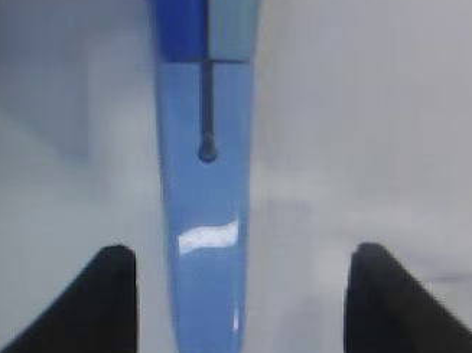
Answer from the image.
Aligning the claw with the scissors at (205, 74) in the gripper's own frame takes 1cm left and 3cm up.
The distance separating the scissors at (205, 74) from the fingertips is 4cm.
